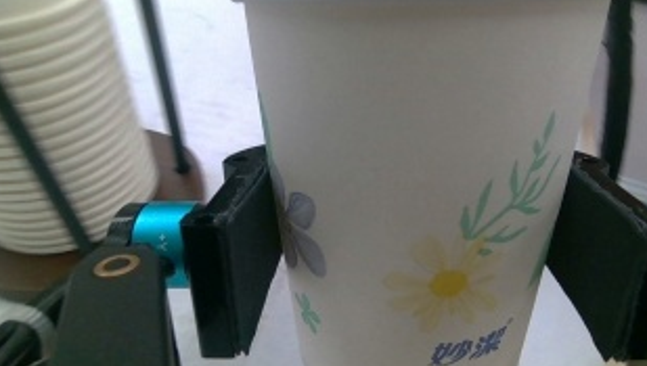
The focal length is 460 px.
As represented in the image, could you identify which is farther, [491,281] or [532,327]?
[532,327]

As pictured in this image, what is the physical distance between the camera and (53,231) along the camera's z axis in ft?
0.645

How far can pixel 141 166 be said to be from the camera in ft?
0.712

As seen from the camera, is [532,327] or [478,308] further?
[532,327]

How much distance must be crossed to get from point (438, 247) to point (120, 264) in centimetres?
4.6

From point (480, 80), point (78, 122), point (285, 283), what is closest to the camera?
point (480, 80)

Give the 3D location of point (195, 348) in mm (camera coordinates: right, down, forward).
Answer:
(-50, 65, 185)

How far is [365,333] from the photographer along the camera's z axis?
0.270 feet

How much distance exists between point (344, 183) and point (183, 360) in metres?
0.142

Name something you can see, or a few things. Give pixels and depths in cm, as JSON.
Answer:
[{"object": "cup", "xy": [428, 151], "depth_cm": 6.3}]

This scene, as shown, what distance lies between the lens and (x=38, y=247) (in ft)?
0.662

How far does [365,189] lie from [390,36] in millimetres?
23

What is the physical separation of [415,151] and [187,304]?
0.163 metres

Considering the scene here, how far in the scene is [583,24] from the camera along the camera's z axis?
6.0 cm

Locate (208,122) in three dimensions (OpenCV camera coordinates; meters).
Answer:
(-0.072, -0.038, 0.295)

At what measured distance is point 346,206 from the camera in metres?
0.072

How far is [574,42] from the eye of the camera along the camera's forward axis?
2.39 inches

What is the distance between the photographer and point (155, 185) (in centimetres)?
23.4
